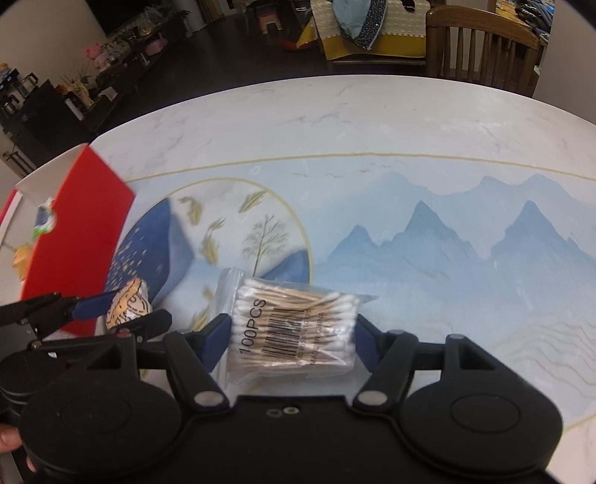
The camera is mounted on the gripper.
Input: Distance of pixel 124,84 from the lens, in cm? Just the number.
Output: 204.7
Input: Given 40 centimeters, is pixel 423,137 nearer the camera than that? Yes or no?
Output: Yes.
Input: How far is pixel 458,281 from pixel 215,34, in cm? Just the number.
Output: 397.0
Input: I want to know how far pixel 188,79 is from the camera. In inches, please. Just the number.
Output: 82.0
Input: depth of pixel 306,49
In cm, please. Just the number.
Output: 182.4
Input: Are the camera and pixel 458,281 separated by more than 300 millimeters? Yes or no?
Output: No.
